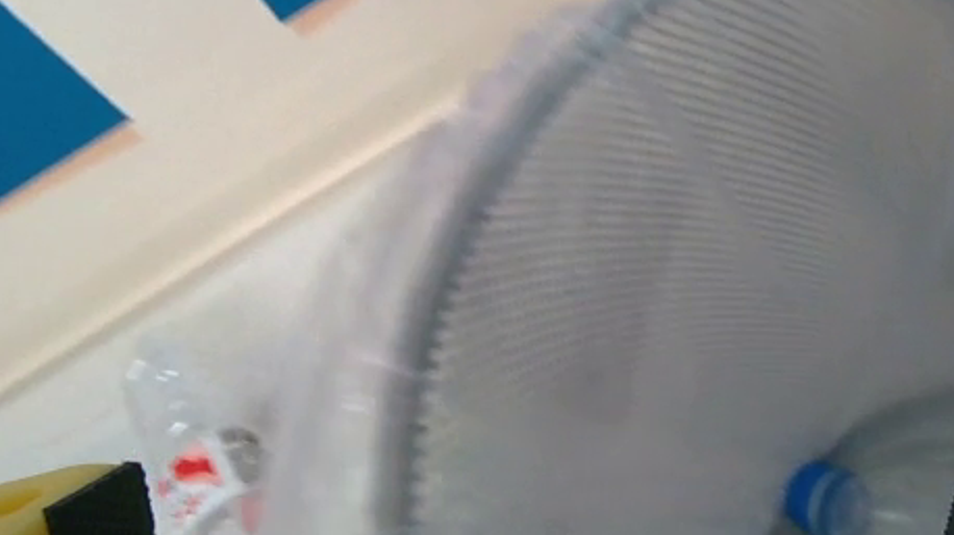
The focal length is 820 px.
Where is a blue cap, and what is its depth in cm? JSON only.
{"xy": [825, 504], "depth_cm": 34.8}
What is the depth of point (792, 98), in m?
0.222
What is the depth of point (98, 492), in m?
0.085
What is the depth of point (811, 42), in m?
0.212
